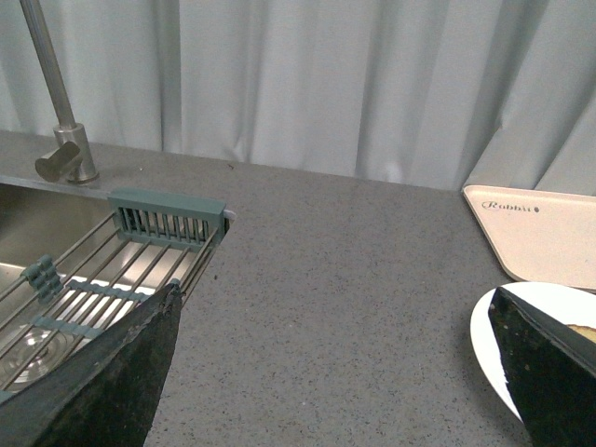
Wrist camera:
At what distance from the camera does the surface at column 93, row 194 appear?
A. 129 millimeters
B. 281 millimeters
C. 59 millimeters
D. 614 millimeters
D. 614 millimeters
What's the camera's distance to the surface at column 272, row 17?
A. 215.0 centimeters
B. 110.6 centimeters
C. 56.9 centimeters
C. 56.9 centimeters
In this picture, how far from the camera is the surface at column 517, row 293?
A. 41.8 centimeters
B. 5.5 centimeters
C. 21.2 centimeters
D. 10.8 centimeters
A. 41.8 centimeters
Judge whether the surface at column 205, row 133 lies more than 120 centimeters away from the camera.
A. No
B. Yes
A. No
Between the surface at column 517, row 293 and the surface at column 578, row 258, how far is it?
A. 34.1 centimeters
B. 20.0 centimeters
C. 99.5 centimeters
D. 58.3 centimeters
B. 20.0 centimeters
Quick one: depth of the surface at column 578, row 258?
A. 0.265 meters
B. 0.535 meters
B. 0.535 meters
